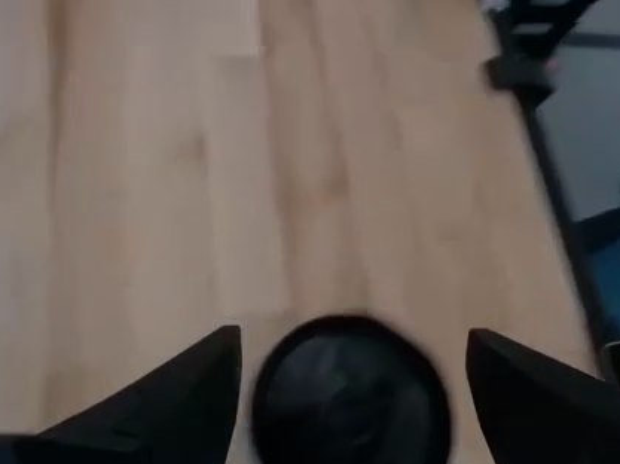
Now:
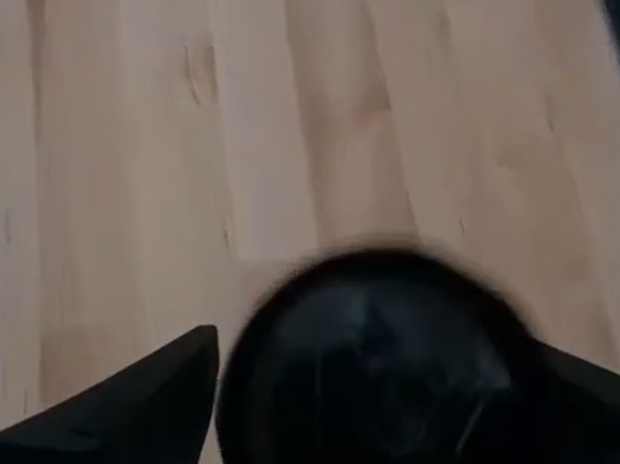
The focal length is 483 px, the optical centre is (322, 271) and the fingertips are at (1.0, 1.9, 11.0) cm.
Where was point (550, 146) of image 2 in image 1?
[478, 227]
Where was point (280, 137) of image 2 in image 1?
[259, 209]
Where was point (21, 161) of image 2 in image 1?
[35, 221]
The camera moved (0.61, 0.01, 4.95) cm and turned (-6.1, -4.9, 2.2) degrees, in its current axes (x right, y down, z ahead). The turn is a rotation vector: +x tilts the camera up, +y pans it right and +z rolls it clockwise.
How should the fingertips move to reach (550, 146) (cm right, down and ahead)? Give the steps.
Match in image 1: (478, 227)
Lens distortion: small, but the point shifts too little to triangulate reliably
Depth by eye ≈ 27.5 cm
Right of the camera = (x - centre x) · depth / focal length = (550 - 322) · 27.5 / 483 = 13.0 cm
Down from the camera = (y - centre y) · depth / focal length = (146 - 271) · 27.5 / 483 = -7.1 cm
From the fingertips = (right, down, depth) - fingertips = (13.0, -7.1, 27.5) - (1.0, 1.9, 11.0) = (12.0, -9.0, 16.5) cm
Between the fingers? no
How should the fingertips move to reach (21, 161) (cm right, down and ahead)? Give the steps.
Match in image 1: (35, 221)
Lens distortion: small
With the camera's turn undone = (35, 221) rotated by (6.1, 4.9, -2.2) degrees = (82, 182)
Disparity in x = 82 - 21 = 61 px
Pixels from centre = 82 - 322 = -240 px
Depth = (focal length · move right - pixels from centre · move ahead) / disparity = (483 · 0.61 - (-240) · 4.95) / 61 = (294.63 - (-1188)) / 61 = 1482.63 / 61 = 24.3 cm
Right of the camera ≈ -15.3 cm
Down from the camera ≈ -5.6 cm
From the fingertips = (right, down, depth) - fingertips = (-15.3, -5.6, 24.3) - (1.0, 1.9, 11.0) = (-16.3, -7.5, 13.3) cm
Between the fingers? no
